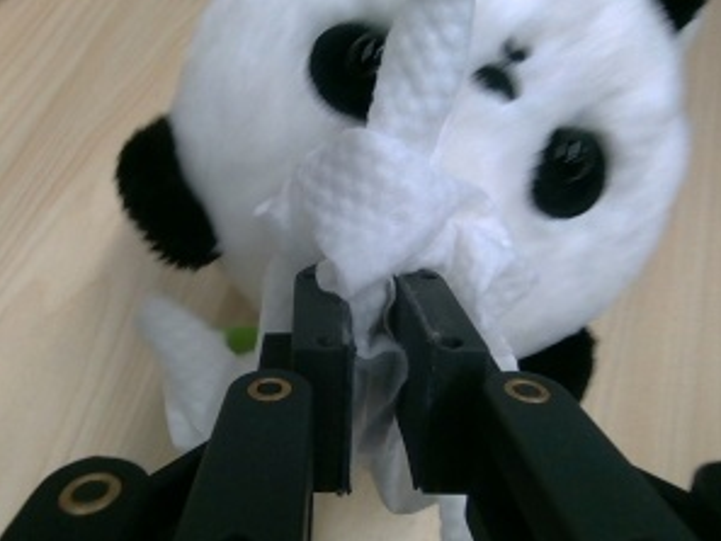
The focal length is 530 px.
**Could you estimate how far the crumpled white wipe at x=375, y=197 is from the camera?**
9.1 cm

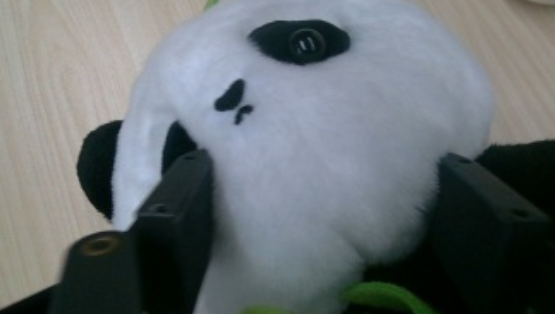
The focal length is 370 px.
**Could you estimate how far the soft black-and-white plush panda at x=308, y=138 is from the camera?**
8.9 cm

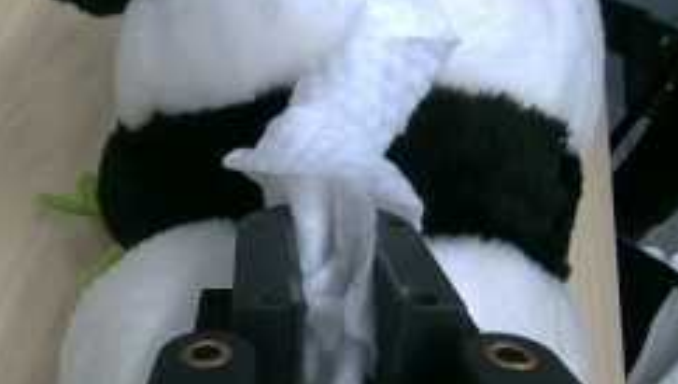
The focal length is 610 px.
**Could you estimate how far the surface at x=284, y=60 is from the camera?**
13.1 cm

